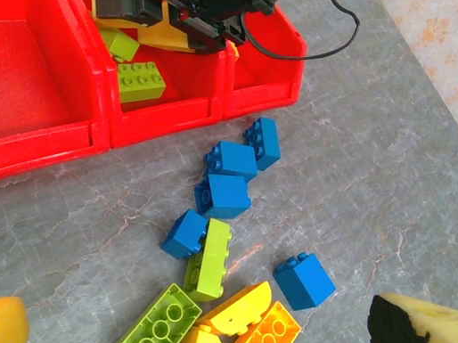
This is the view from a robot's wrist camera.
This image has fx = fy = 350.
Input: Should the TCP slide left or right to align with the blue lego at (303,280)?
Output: Right.
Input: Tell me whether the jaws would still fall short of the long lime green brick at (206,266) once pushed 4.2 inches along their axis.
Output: yes
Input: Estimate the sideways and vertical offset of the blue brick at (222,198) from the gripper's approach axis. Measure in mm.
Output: It's 24 millimetres right and 75 millimetres down.
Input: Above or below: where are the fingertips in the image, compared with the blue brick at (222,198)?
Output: The fingertips appear below the blue brick at (222,198) in the image.
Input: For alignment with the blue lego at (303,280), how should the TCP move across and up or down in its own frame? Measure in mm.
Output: Move 96 millimetres right and 140 millimetres down.
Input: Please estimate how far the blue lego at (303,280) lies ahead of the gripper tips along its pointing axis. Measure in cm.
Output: That'd be 17.3 centimetres.
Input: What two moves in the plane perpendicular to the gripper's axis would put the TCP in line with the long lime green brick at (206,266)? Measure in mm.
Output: Move 9 millimetres right and 107 millimetres down.
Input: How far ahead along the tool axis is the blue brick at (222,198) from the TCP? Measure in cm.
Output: Close to 20.5 centimetres.
